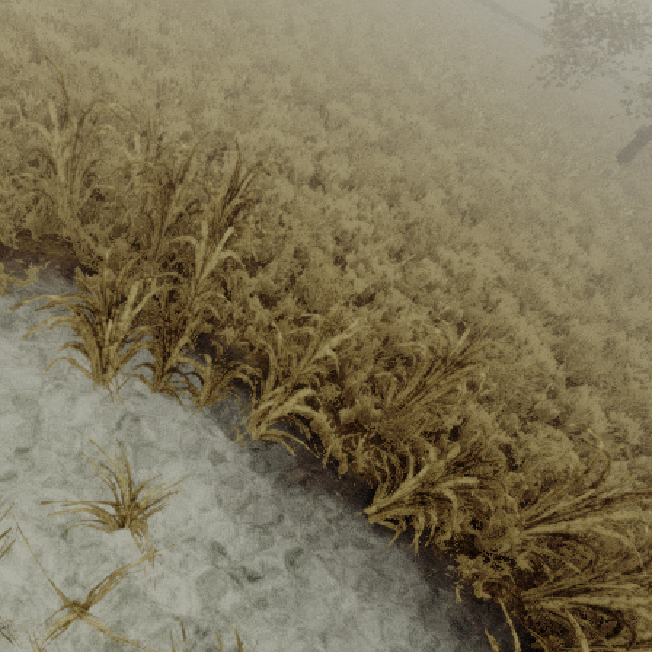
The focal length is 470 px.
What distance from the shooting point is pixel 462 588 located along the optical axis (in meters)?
4.65

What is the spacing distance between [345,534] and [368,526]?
0.26m

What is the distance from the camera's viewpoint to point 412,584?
14.8 ft

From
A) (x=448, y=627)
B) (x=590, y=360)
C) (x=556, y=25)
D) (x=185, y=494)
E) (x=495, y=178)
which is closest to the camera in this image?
(x=185, y=494)

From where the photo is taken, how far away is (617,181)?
13.4 metres

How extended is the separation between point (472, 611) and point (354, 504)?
1373 mm

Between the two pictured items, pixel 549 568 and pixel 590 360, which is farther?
pixel 590 360

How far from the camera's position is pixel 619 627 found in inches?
165

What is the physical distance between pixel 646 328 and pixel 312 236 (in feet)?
23.2

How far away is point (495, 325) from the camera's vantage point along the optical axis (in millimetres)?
7097

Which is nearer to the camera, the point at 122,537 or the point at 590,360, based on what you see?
the point at 122,537

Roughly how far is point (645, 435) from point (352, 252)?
4869mm

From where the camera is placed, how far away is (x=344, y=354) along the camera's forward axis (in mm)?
5287

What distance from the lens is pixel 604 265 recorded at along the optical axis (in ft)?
32.1

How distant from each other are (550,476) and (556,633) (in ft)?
5.36

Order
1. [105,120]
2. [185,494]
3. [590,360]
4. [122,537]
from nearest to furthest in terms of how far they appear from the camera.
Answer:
[122,537], [185,494], [105,120], [590,360]

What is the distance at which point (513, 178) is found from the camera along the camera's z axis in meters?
11.2

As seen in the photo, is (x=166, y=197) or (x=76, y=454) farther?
(x=166, y=197)

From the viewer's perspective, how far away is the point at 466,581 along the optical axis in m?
4.56

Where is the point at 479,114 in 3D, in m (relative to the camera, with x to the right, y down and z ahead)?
(3.99, -5.65, 12.65)

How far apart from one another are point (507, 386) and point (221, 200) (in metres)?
4.24

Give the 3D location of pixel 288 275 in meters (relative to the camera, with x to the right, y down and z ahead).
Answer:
(-0.52, -0.68, 6.08)

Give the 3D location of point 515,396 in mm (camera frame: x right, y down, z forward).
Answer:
(2332, 861, 6223)
